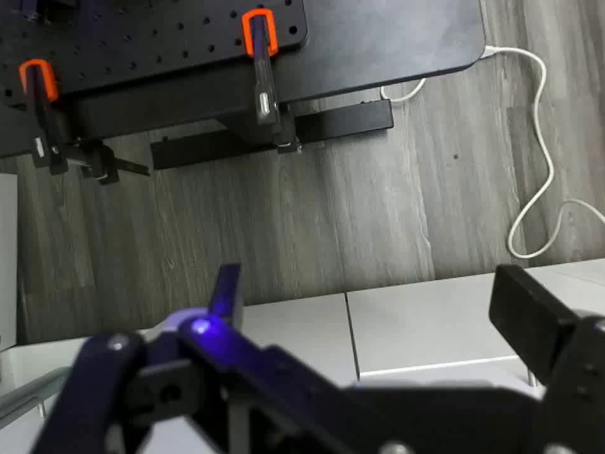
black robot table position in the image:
(376, 37)
